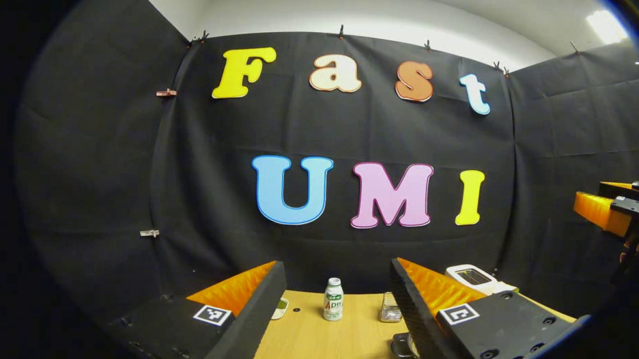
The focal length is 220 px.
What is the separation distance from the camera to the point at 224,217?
0.87 m

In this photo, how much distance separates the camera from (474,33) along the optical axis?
36.80 inches

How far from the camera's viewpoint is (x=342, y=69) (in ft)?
2.92

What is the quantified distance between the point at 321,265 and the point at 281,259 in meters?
0.17

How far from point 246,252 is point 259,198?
282mm

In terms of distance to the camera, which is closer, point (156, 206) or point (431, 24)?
point (156, 206)

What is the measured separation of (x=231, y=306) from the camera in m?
0.08

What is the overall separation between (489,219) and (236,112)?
4.443 ft

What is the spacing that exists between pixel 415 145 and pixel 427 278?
87.6 centimetres

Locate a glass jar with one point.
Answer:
(389, 308)

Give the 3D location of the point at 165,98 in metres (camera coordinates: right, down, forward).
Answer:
(-0.773, -0.426, 0.813)

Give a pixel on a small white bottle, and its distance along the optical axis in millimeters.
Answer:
[332, 307], 583 millimeters

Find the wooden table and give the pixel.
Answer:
(314, 356)

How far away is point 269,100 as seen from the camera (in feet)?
2.90

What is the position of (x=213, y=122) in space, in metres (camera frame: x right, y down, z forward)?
(-0.491, -0.285, 0.887)

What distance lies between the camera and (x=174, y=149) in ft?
2.84

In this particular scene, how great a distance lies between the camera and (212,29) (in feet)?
3.18

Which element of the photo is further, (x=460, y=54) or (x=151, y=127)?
(x=460, y=54)

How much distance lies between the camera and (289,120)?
0.88 meters
